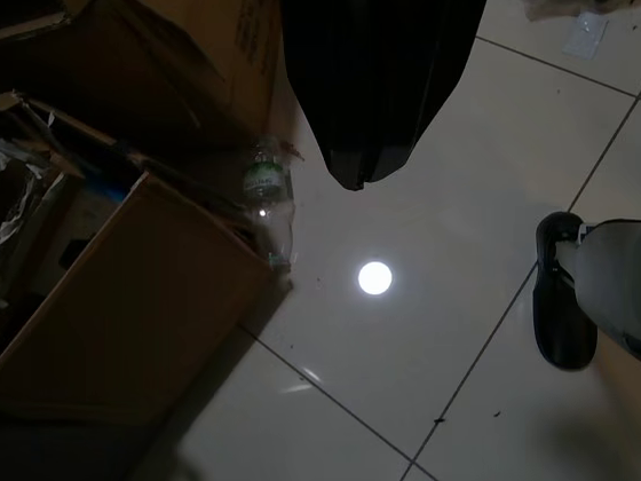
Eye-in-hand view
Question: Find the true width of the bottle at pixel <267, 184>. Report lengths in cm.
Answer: About 6.7 cm.

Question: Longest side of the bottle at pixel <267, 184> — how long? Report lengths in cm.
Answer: About 20.1 cm.

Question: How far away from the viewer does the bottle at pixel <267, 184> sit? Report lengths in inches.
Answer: About 26.7 in.

